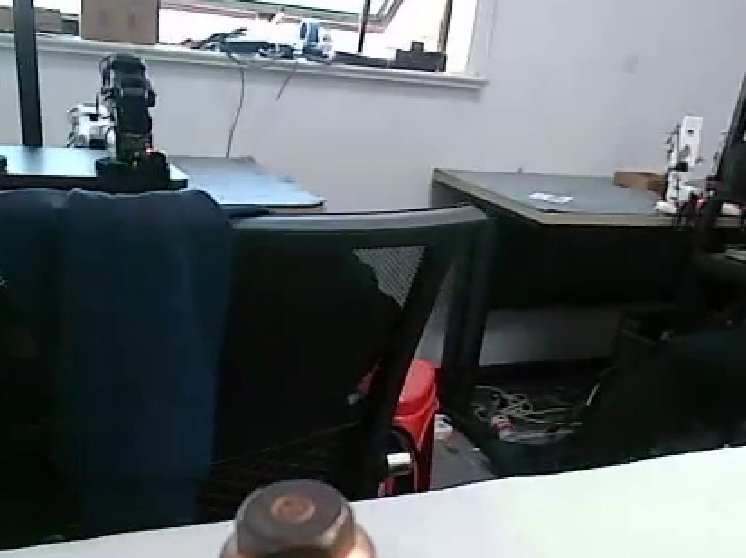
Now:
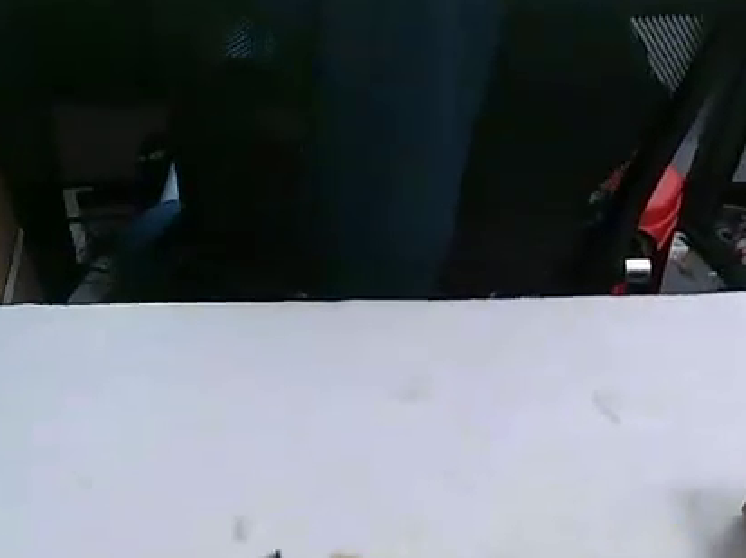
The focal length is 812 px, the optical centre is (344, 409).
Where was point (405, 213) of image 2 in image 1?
[165, 436]
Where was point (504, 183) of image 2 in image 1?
[263, 396]
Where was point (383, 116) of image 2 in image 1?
[132, 348]
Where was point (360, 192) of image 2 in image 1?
[116, 419]
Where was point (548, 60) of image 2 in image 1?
[285, 288]
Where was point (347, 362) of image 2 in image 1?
out of view
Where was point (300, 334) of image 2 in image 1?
out of view
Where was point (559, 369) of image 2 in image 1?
out of view
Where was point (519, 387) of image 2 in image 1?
out of view
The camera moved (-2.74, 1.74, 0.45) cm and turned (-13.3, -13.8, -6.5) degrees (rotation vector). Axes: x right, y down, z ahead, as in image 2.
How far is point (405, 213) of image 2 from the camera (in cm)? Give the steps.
Match in image 1: (165, 436)
Lens distortion: small
Corrected for the turn = (165, 436) rotated by (13.3, 13.8, 6.5) degrees = (371, 237)
Parallax in x = 371 − 405 = -34 px
Pixels from centre = 371 − 344 = 27 px
Depth = (focal length × move right − pixels from centre × move ahead) ÷ parallax = (812 × (-2.74) − 27 × 0.45) ÷ (-34) = (-2224.88 − 12.15) ÷ (-34) = -2237.03 ÷ (-34) = 65.8 cm
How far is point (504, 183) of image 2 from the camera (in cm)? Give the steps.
Match in image 1: (263, 396)
Lens distortion: small
Corrected for the turn = (263, 396) rotated by (13.3, 13.8, 6.5) degrees = (474, 204)
Parallax in x = 474 − 504 = -30 px
Pixels from centre = 474 − 344 = 130 px
Depth = (focal length × move right − pixels from centre × move ahead) ÷ parallax = (812 × (-2.74) − 130 × 0.45) ÷ (-30) = (-2224.88 − 58.5) ÷ (-30) = -2283.38 ÷ (-30) = 76.1 cm
